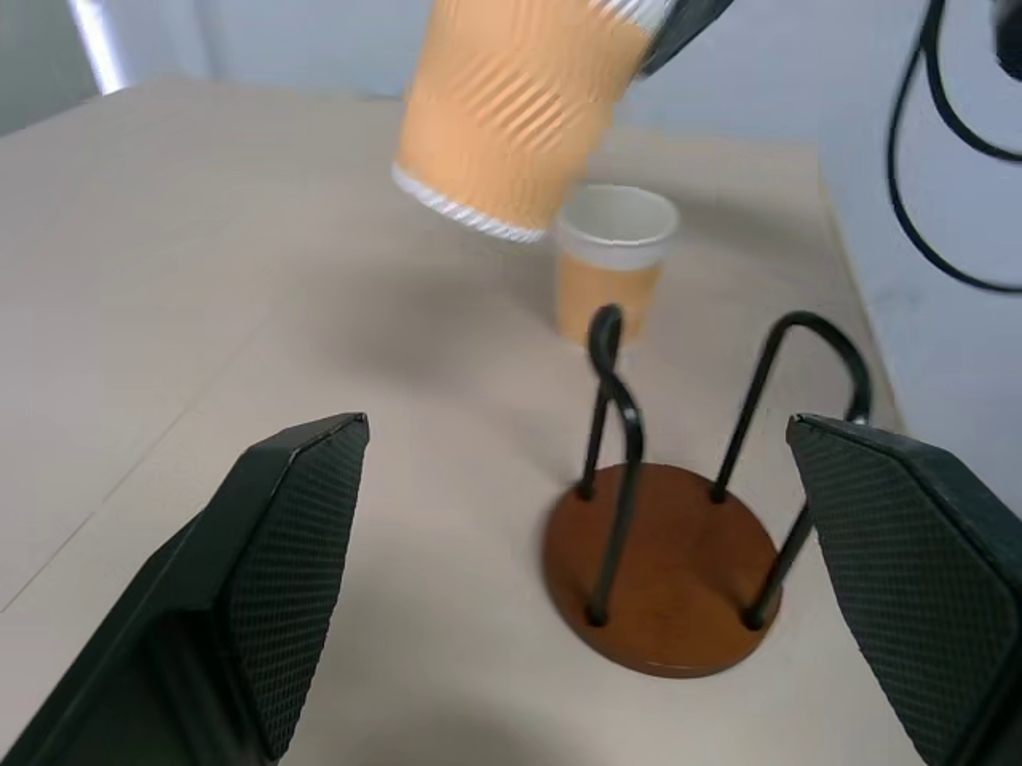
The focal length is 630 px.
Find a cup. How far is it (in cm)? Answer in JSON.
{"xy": [623, 243], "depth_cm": 32.6}
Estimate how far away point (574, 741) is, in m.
0.218
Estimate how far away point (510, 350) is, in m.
0.372
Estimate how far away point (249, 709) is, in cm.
6.4
